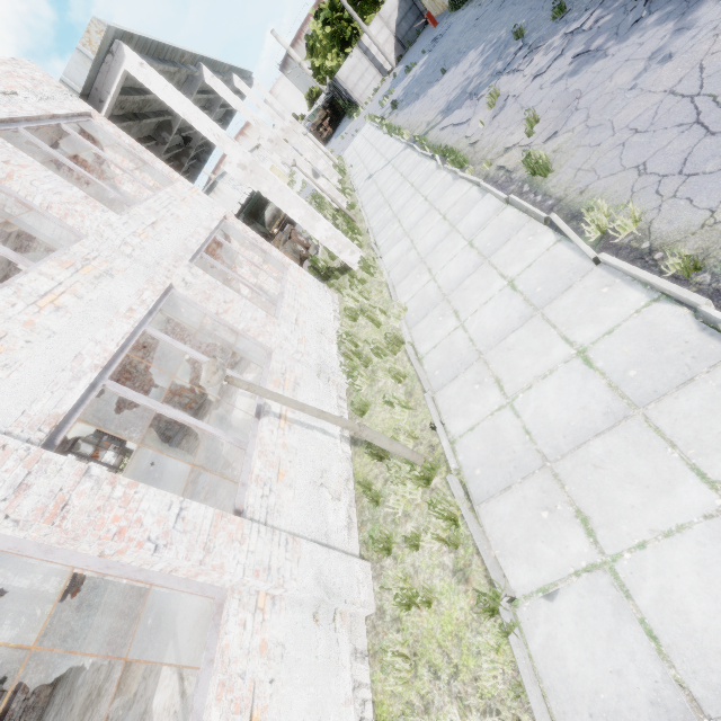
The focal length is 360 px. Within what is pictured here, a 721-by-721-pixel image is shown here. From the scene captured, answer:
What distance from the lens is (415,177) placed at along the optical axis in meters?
12.4

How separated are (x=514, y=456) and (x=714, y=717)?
2302 millimetres

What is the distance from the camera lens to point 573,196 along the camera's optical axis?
5805mm

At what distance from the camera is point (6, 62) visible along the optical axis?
24.0 feet

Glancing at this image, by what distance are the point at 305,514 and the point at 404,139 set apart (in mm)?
16835

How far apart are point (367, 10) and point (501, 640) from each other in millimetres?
44416

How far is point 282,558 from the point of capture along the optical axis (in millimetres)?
4172

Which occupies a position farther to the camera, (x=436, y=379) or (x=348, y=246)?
(x=348, y=246)

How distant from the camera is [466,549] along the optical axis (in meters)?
4.10

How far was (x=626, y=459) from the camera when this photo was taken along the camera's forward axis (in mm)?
3373

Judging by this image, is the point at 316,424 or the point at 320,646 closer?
the point at 320,646

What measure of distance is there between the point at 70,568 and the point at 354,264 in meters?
10.4

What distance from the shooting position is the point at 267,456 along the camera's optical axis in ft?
17.4

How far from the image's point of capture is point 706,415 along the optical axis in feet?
10.2

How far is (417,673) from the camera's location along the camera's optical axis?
12.5 ft

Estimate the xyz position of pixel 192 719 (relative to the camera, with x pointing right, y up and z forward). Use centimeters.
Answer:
(-140, -299, 300)

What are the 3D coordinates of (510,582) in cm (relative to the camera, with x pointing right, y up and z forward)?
(149, -221, 357)

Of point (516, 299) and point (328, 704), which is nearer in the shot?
point (328, 704)

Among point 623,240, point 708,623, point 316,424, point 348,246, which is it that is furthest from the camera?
point 348,246

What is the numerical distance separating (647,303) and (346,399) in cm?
551

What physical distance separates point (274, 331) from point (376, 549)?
4482 millimetres

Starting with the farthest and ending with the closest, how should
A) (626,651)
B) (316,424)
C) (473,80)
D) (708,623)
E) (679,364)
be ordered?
(473,80)
(316,424)
(679,364)
(626,651)
(708,623)

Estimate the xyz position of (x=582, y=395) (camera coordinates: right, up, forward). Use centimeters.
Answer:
(247, -39, 400)
